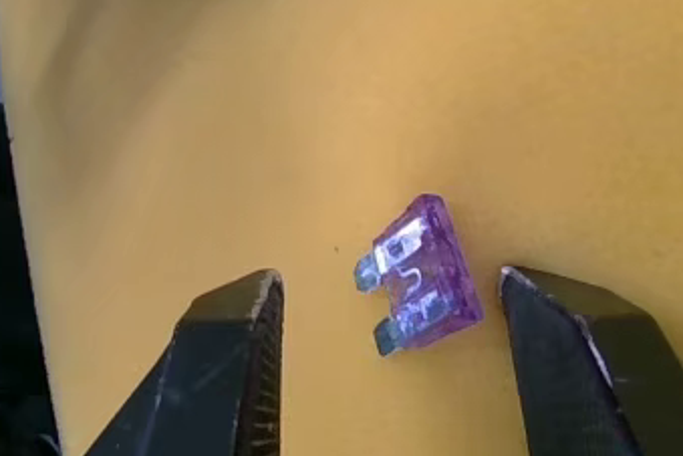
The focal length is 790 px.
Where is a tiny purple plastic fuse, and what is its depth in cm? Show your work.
Location: (420, 301)
Endpoints: (394, 223), (435, 342)
Size in the image = sqrt((435 - 394)^2 + (342 - 223)^2) = 126 px
True size: about 1.7 cm
Depth = focal length * true size / size in the image = 790 * 1.7 / 126 = 10.7 cm
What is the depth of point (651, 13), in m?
0.090
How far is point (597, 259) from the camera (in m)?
0.091
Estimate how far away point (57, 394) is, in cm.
21.0
